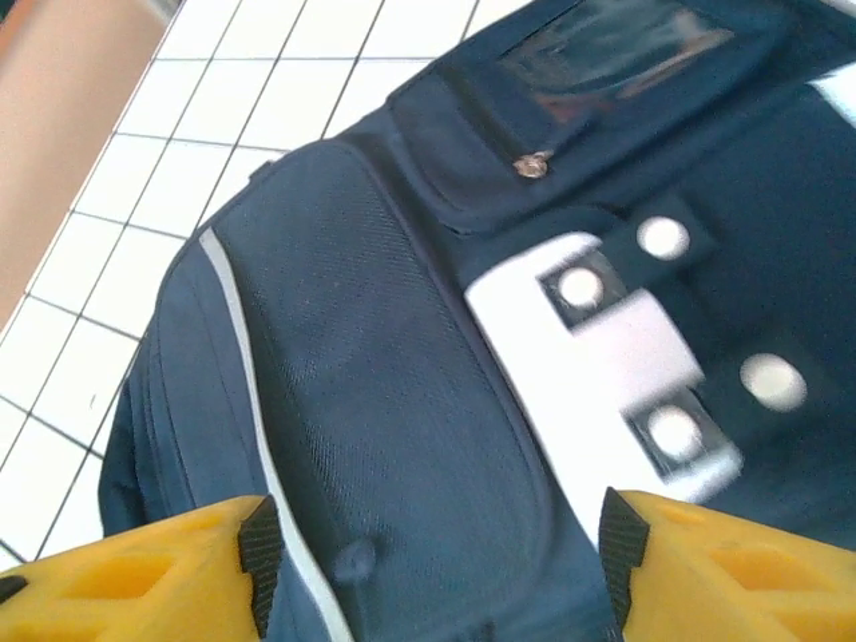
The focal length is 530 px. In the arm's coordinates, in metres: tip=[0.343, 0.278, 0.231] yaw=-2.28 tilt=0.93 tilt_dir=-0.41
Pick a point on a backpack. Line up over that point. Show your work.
Backpack: at (559, 280)
Where the gripper would land: (559, 538)
Offset right in the image ≈ 0.015 m
Offset up in the image ≈ 0.091 m
Image right, in the arm's axes = (cos(yaw), sin(yaw)) = (cos(-2.28), sin(-2.28)) = (-0.651, -0.759)
Image up, in the arm's axes = (-sin(yaw), cos(yaw)) = (0.759, -0.651)
Move = offset right · image right + offset up · image up = 0.015 · (-0.651, -0.759) + 0.091 · (0.759, -0.651) = (0.059, -0.071) m
Goal = tip + move = (0.343, 0.278) + (0.059, -0.071) = (0.402, 0.207) m
Length of the move = √(0.059² + (-0.071)²) = 0.092 m
Already lined up (within 0.02 m)? 0.092 ≥ 0.02, so no
